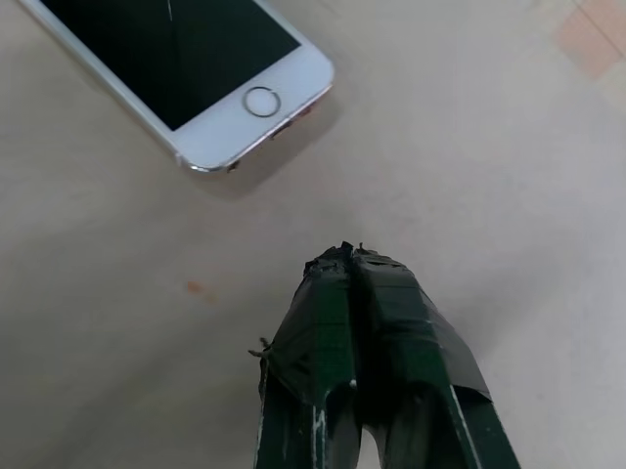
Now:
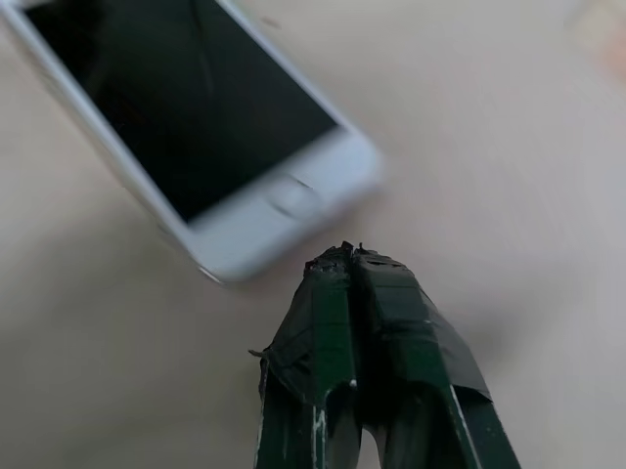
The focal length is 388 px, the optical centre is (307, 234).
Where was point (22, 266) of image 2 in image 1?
out of view
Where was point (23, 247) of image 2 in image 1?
out of view
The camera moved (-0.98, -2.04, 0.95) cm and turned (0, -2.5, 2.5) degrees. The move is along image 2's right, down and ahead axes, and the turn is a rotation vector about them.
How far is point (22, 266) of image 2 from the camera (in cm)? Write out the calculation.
Match in image 1: out of view, so can't triangulate
Depth ≈ 9.8 cm
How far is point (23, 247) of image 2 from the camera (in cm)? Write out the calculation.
Match in image 1: out of view, so can't triangulate
Depth ≈ 9.9 cm
